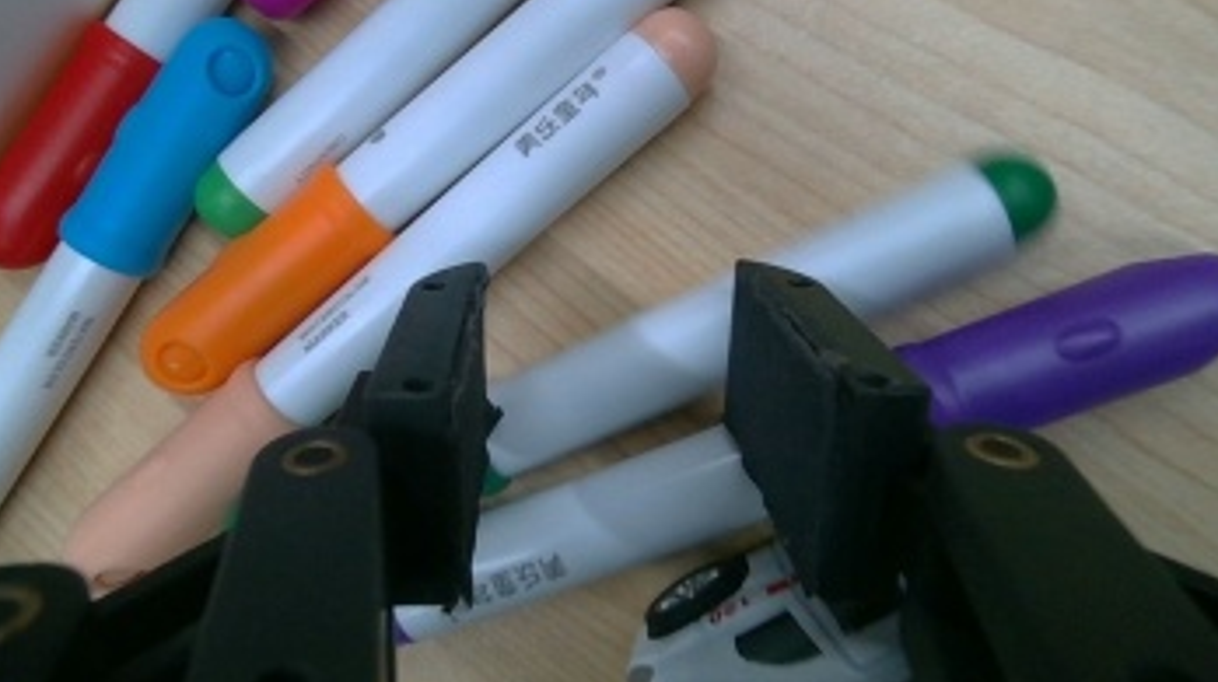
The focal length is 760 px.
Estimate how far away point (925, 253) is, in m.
0.109
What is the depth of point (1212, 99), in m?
0.115
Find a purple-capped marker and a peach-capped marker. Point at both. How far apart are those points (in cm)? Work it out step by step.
Purple-capped marker: pixel (1132, 330), depth ≈ 10.2 cm
Peach-capped marker: pixel (635, 85), depth ≈ 11.7 cm
Difference across the image ≈ 7.5 cm
Depth difference = 11.7 − 10.2 = 1.5 cm
Straight-line distance = √(difference across the image² + depth difference²) = √(7.5² + 1.5²) = 7.6 cm
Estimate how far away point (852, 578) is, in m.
0.071
